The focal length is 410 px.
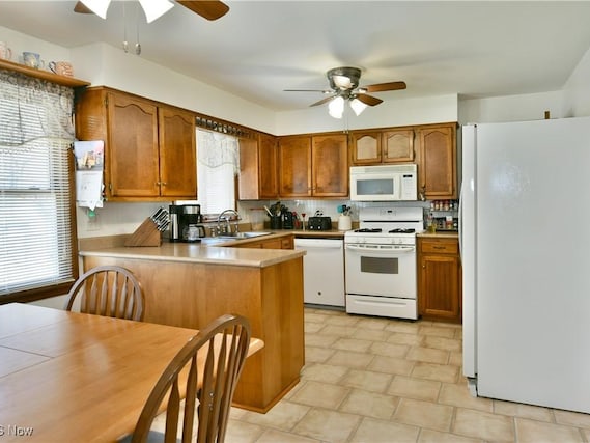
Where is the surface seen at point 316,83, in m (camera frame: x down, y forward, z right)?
(-1.30, 3.89, 0.21)

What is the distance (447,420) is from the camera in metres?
2.32

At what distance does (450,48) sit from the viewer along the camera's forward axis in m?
3.03

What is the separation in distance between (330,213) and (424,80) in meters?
2.07

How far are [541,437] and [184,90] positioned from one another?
11.6 ft

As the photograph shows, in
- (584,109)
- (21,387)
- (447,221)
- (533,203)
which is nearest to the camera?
(21,387)

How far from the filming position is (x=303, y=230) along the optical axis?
516 cm

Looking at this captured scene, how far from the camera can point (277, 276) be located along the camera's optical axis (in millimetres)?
2592

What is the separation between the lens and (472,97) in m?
4.47

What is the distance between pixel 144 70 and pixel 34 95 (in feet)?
2.73

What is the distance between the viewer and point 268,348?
8.20ft

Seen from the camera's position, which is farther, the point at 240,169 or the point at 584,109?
the point at 240,169

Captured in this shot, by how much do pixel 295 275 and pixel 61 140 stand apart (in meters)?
1.86

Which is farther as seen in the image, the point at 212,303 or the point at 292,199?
the point at 292,199

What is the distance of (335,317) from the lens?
4.44 m

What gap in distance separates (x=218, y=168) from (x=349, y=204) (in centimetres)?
170

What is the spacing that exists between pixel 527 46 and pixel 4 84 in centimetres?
353

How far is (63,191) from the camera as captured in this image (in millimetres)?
2943

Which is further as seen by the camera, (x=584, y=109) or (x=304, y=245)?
(x=304, y=245)

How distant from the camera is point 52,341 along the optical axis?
1532 millimetres

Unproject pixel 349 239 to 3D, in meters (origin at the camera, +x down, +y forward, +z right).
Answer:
(0.19, 4.50, 0.60)

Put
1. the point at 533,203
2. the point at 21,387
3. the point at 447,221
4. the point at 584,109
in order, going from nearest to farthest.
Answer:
1. the point at 21,387
2. the point at 533,203
3. the point at 584,109
4. the point at 447,221

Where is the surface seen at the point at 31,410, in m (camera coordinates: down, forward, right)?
(0.46, 1.02, -0.64)
